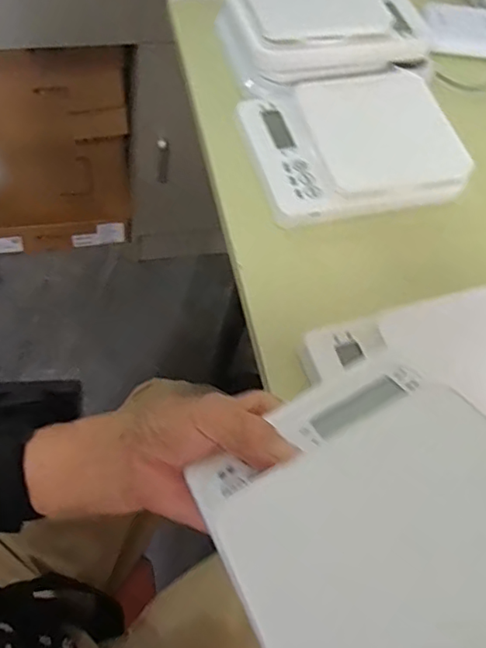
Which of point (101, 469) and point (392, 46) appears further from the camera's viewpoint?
point (392, 46)

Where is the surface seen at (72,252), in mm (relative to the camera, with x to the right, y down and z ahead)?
(-412, -170, 1295)

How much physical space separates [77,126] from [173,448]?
0.917m

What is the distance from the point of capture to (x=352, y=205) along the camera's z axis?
472mm

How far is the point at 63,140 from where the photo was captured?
1.075m

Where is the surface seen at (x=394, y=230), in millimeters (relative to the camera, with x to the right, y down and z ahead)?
(123, -78, 487)

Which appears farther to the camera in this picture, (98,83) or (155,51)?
(98,83)

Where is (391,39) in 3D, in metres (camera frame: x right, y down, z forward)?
(0.132, -0.261, 0.538)

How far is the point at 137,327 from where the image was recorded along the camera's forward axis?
1.206 metres

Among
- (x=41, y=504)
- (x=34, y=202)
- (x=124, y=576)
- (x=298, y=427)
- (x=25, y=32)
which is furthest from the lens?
(x=34, y=202)

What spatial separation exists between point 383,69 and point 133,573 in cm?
57.7

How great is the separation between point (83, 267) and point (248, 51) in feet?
2.808

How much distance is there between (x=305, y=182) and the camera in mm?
472

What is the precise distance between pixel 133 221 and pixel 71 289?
21.2 cm

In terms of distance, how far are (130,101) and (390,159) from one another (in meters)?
0.629

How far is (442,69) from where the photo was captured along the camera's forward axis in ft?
1.956

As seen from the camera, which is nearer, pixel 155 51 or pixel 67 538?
pixel 67 538

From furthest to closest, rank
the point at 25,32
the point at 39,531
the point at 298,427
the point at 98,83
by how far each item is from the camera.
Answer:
the point at 98,83
the point at 25,32
the point at 39,531
the point at 298,427

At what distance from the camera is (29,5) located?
0.756 m

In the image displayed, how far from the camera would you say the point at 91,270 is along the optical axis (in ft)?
4.190

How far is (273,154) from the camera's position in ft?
1.602

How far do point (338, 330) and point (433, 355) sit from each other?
0.064m

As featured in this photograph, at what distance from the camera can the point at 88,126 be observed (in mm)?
1048
